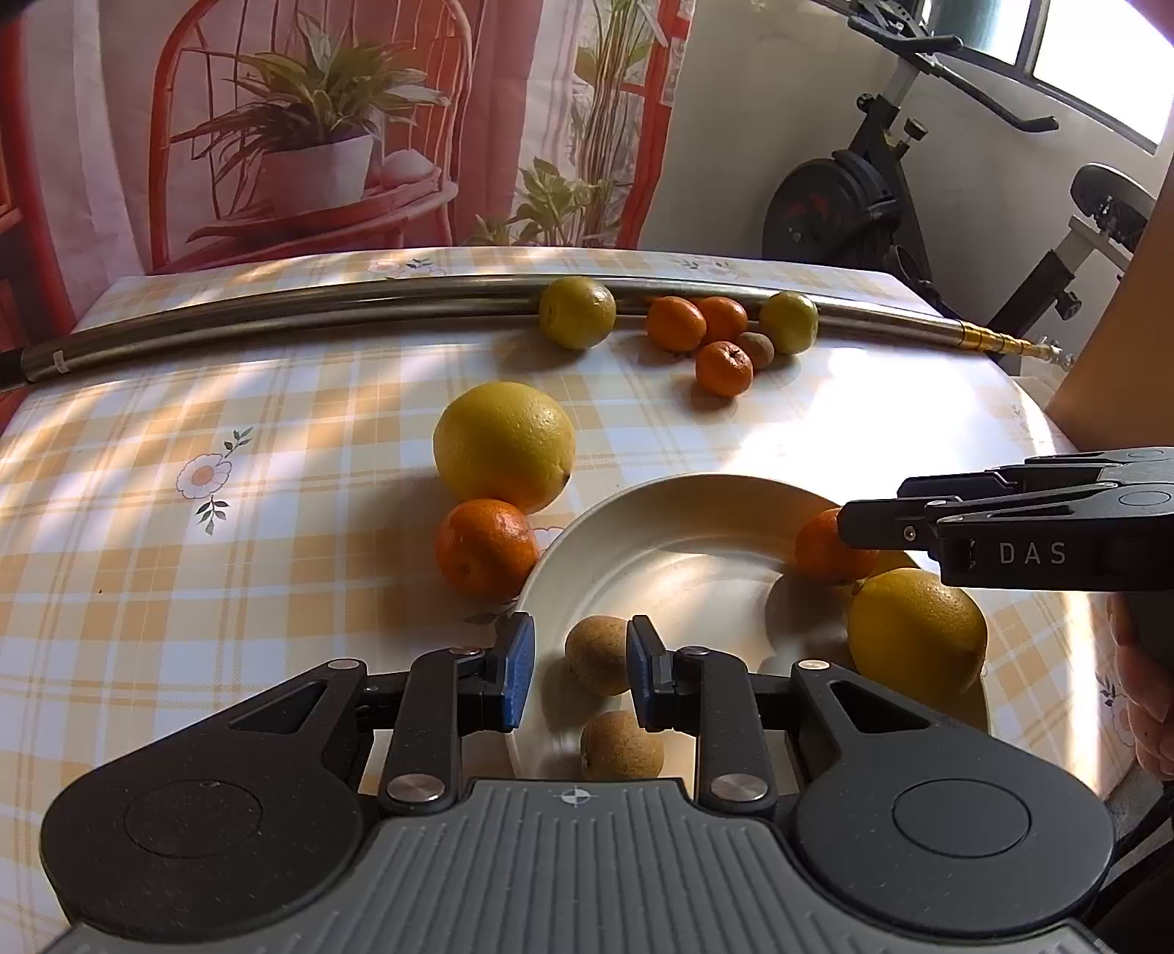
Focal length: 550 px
The gripper's maximum opening is 50mm. Is the mandarin at pixel (485, 545) too wide to go between the fingers? Answer yes or no.
no
Measured from the camera's view, what's the offset of the small brown fruit at pixel (596, 654) from the plate at pixel (660, 543) in left/right, up/down and forward/back?
left: 30mm / down: 28mm / back: 72mm
